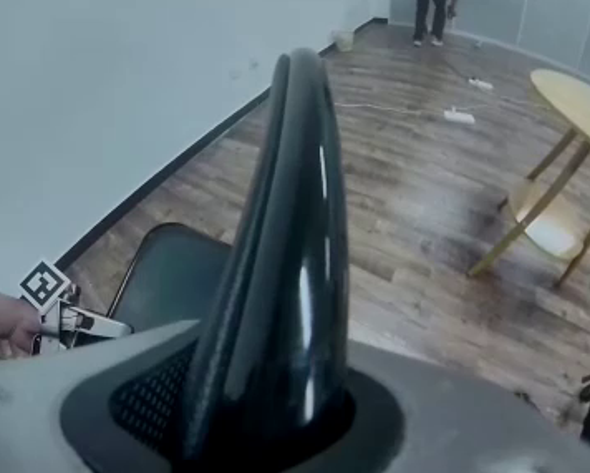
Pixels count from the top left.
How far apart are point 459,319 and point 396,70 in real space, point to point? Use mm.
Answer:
2156
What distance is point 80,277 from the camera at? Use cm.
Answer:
96.0
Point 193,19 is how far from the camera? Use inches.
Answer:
38.0
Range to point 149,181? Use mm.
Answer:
1233
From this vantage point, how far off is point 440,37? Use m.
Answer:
2.439
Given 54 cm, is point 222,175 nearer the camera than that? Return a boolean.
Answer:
false
